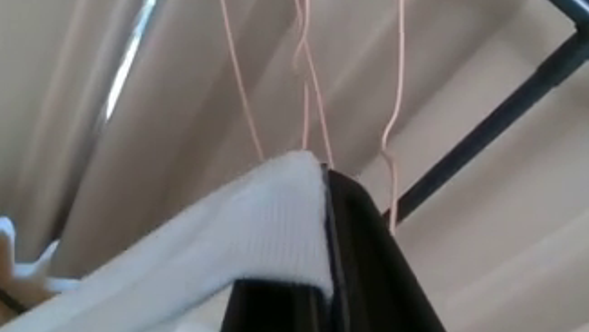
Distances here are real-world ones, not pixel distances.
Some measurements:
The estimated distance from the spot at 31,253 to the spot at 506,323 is 101.1 cm.
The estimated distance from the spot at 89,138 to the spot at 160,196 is 16.9 cm.
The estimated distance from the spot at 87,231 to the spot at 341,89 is 65.3 cm.
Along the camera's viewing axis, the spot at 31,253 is 130.6 cm out.
